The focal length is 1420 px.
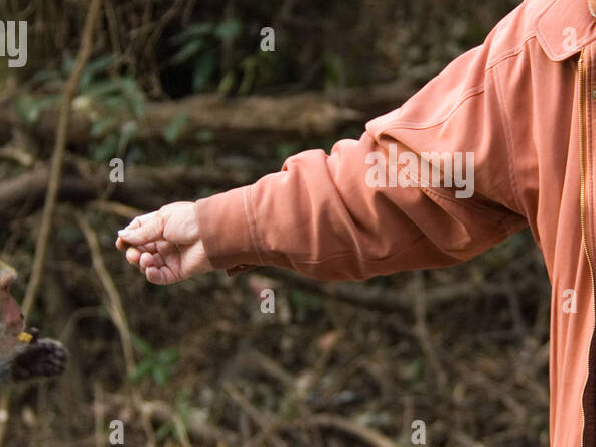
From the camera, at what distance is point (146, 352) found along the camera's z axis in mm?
7178

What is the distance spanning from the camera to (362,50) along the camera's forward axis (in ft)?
26.7

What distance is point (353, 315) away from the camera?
7.86 m

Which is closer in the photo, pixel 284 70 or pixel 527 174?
pixel 527 174

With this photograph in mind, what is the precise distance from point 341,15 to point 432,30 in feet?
1.70

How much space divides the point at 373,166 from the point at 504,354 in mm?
4883

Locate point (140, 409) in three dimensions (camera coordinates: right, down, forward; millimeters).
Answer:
(-789, 935, 7273)

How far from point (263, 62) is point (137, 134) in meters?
1.01

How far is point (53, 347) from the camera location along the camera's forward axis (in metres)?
4.38

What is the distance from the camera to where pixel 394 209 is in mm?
3048

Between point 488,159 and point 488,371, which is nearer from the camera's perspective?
point 488,159

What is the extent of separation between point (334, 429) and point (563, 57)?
15.5 ft

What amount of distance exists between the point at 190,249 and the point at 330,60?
15.9 feet

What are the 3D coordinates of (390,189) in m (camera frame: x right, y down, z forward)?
(0.20, -0.07, 3.03)

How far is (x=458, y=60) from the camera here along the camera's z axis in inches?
120

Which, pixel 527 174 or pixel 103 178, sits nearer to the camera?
pixel 527 174

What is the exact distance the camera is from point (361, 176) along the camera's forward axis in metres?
3.03

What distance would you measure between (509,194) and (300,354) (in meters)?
4.89

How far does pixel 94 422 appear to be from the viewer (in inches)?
294

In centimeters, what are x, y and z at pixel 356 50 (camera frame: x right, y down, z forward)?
(34, -98, 811)

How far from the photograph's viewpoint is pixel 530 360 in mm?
7507
